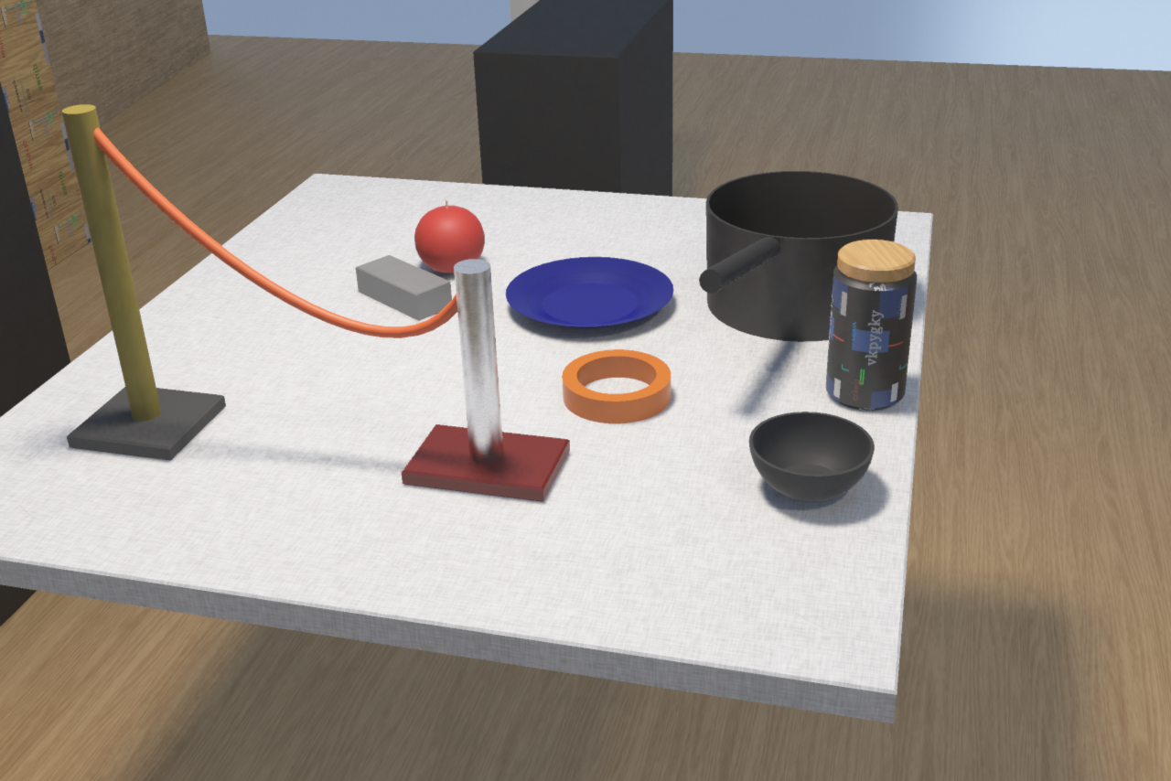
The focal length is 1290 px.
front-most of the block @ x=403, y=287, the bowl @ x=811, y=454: The bowl
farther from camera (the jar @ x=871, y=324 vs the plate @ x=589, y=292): The plate
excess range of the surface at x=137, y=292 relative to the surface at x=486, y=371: 2.6 m
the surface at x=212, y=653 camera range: 2.3 m
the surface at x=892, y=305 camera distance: 1.1 m
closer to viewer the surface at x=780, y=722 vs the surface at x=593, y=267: The surface at x=593, y=267
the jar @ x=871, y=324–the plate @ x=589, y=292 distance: 0.4 m
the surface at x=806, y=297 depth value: 1.3 m
